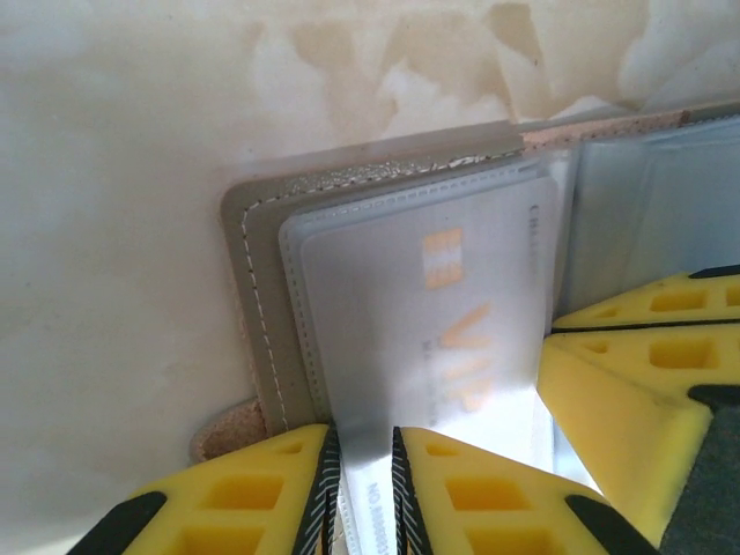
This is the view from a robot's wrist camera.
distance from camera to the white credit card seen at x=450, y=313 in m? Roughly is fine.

I'd say 0.09m.

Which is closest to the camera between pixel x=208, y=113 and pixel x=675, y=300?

Pixel x=208, y=113 is closer.

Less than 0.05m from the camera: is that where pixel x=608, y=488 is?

No

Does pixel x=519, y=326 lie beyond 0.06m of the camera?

Yes

